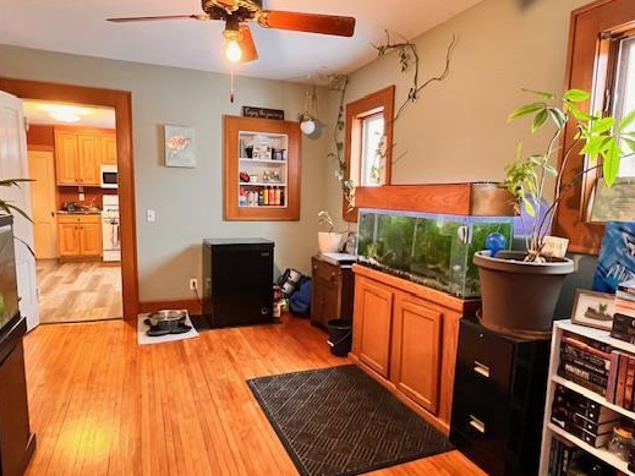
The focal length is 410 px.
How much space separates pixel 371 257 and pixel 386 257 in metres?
0.20

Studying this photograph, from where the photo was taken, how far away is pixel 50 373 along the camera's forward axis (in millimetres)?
2895

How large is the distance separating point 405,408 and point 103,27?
3490 mm

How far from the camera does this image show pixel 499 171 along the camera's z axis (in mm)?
2509

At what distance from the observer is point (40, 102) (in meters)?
3.76

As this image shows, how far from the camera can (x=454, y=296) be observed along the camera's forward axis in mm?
2192

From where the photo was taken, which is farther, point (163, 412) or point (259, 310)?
point (259, 310)

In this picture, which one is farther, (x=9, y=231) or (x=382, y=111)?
(x=382, y=111)

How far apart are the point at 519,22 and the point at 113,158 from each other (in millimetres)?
6996

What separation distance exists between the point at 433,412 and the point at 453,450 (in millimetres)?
245

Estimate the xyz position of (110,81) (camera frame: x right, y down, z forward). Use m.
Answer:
(-1.96, -1.48, 3.91)

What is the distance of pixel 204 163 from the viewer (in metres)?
4.32

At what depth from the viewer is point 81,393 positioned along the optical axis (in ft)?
8.61

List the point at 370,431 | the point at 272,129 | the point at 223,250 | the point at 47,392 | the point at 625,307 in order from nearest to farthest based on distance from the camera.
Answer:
1. the point at 625,307
2. the point at 370,431
3. the point at 47,392
4. the point at 223,250
5. the point at 272,129

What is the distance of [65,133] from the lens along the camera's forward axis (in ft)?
23.2

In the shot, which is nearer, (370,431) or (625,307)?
(625,307)

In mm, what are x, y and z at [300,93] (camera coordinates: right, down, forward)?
(-195, -1626, 4647)

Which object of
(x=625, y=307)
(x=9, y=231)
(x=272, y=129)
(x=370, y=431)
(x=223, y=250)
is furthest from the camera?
(x=272, y=129)

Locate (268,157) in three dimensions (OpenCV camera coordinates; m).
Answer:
(-0.56, -0.92, 4.70)

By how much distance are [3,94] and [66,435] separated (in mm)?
2840

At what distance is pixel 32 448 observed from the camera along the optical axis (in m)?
1.99

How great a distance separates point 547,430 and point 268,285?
109 inches

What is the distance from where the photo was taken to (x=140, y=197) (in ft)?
13.5
